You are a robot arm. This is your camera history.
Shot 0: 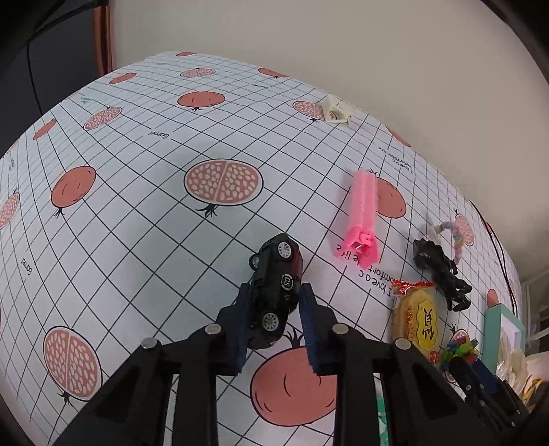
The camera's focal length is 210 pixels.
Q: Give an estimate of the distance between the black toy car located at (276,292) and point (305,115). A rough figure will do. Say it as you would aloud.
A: Two hundred seventy-two millimetres.
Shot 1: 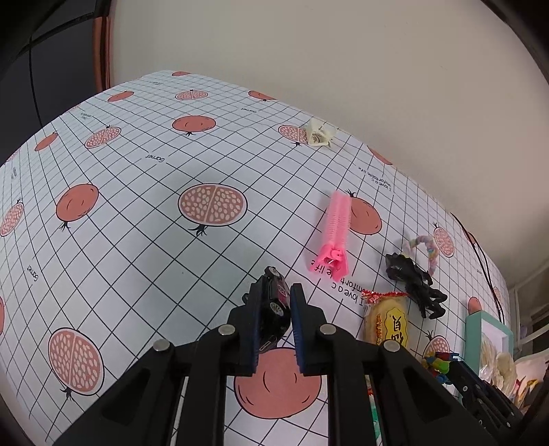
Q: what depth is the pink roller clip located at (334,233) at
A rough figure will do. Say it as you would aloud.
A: One hundred ninety-eight millimetres.
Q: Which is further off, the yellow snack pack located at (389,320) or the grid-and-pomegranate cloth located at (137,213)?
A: The grid-and-pomegranate cloth.
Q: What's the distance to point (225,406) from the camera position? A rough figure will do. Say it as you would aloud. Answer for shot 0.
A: One hundred one millimetres.
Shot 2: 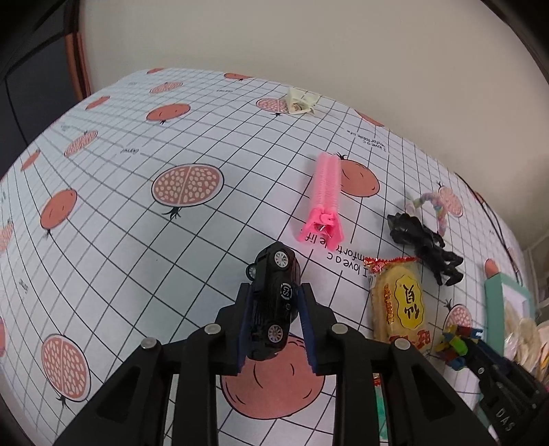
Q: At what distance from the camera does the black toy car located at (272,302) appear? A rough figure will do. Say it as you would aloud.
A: One hundred eleven millimetres.
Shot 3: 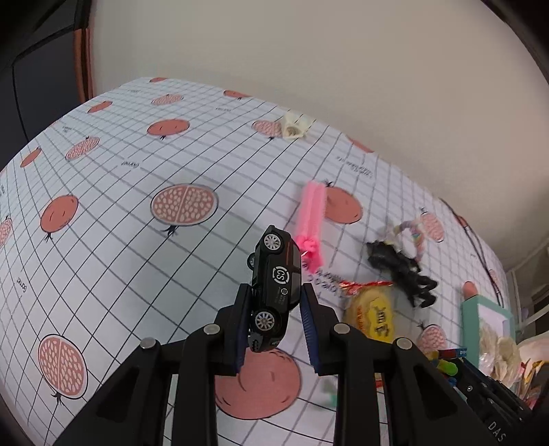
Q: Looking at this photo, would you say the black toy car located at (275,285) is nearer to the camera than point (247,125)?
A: Yes.
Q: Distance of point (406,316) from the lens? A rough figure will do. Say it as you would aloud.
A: One hundred eighty-five millimetres.
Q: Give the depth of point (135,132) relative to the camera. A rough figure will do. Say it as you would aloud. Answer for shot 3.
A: Two hundred sixty-one millimetres.
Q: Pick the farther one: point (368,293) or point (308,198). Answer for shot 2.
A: Point (308,198).
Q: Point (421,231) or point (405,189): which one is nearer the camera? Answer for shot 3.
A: Point (421,231).
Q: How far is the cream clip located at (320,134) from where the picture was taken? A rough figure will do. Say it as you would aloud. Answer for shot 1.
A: Three hundred six millimetres.
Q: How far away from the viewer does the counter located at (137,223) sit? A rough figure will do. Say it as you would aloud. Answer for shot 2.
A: One hundred fifty-nine millimetres.
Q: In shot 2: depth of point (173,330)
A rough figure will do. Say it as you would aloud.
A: One hundred twenty-two millimetres.
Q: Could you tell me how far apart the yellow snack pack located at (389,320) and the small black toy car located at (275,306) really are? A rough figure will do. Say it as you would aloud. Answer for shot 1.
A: One hundred twenty millimetres.
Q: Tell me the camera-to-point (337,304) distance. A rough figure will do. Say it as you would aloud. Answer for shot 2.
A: One hundred forty-nine millimetres.
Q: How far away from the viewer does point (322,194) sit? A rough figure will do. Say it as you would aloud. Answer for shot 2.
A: One hundred seventy-one millimetres.
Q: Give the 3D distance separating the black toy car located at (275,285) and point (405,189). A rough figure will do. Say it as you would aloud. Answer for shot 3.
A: Three hundred forty-six millimetres.
